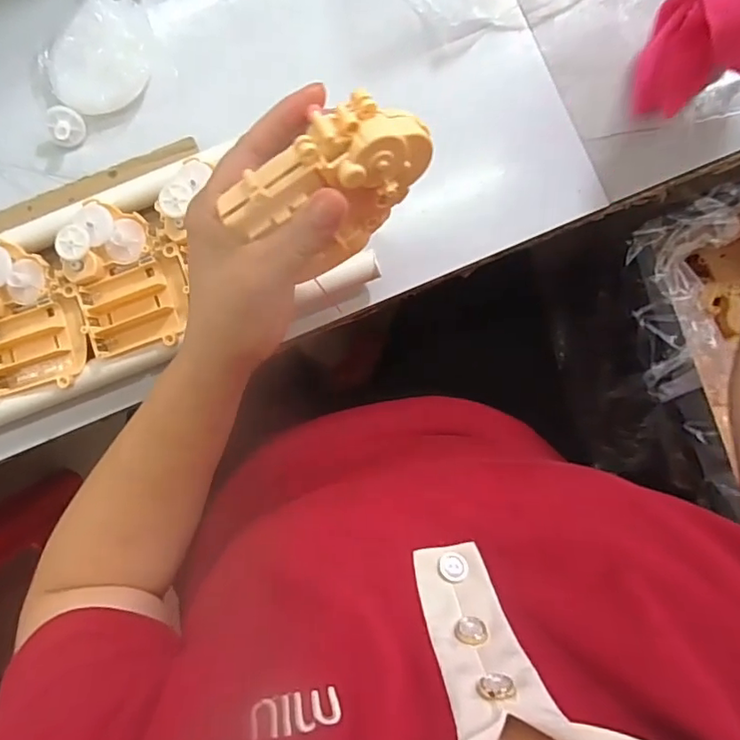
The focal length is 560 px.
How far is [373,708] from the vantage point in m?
0.207

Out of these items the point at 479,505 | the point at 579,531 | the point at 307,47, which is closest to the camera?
the point at 579,531

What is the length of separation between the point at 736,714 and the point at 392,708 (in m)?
0.108

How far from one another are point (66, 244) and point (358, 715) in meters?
0.302

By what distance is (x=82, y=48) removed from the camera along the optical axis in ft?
1.184

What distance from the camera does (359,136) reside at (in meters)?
0.231

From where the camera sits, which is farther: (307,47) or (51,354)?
(307,47)

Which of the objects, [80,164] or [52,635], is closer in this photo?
[52,635]

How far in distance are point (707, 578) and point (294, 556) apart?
0.167 metres

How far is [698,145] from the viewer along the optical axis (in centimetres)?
39.9

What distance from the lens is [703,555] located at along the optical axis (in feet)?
0.802

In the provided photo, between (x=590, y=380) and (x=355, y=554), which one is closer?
(x=355, y=554)

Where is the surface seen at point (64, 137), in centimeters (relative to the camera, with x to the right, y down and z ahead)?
(-21.6, -16.4, 36.4)

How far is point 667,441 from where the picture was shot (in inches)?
21.91

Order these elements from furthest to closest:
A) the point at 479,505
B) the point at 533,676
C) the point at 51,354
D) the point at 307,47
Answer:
the point at 307,47
the point at 51,354
the point at 479,505
the point at 533,676

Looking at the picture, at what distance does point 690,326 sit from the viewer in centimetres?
46.3

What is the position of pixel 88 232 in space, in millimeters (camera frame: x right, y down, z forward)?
(-180, -88, 334)

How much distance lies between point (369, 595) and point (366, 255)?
0.200m

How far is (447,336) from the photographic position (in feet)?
2.158

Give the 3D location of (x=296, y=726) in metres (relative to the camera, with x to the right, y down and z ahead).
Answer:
(-0.027, 0.124, 0.202)

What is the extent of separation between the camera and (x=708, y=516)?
0.895 ft

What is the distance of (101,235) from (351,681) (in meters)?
0.288

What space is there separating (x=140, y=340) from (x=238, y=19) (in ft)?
0.796
